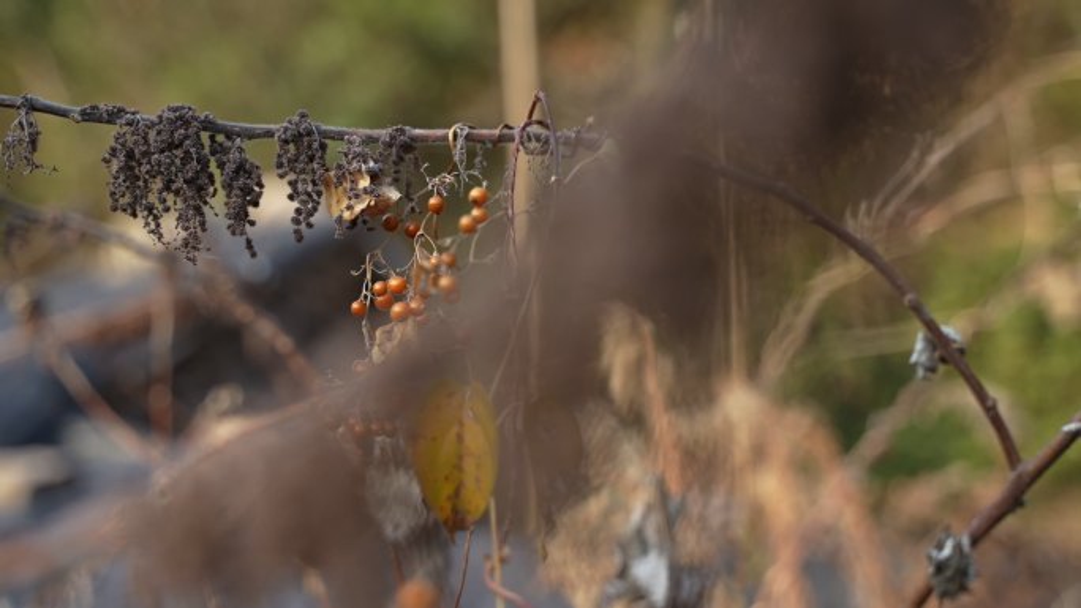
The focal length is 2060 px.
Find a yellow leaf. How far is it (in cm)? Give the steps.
Pixel: (455, 452)
Endpoints: (455, 382), (455, 531)
Span in the image = 531 - 382 = 149 px
Physical span ≈ 5.8 cm
Distance from the camera = focal length × physical span / span in the image = 2060 × 5.8 / 149 = 80.2 cm
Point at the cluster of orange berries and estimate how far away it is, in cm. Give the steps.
Pixel: (422, 269)
Endpoints: (364, 316), (487, 190)
Span in the image = √((487 - 364)² + (316 - 190)²) = 176 px
Physical span ≈ 6.8 cm
Distance from the camera = focal length × physical span / span in the image = 2060 × 6.8 / 176 = 79.6 cm
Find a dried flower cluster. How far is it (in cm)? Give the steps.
Pixel: (163, 176)
Endpoints: (136, 114), (187, 259)
Span in the image = √((187 - 136)² + (259 - 114)²) = 154 px
Physical span ≈ 5.7 cm
Distance from the camera = focal length × physical span / span in the image = 2060 × 5.7 / 154 = 76.2 cm
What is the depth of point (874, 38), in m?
0.911
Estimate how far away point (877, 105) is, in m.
0.931
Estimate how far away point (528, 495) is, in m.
0.891
